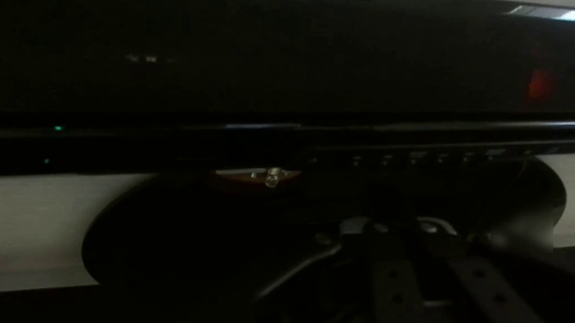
Q: Say the depth of point (52, 278). Use mm. Roughly is fine.
A: The distance from the camera to point (52, 278) comes out to 298 mm.
Q: Say the depth of point (255, 7). Use mm. Roughly is fine.
A: The distance from the camera to point (255, 7) comes out to 165 mm.
Q: Say the depth of point (543, 159). Use mm. Roughly is fine.
A: The distance from the camera to point (543, 159) comes out to 327 mm.
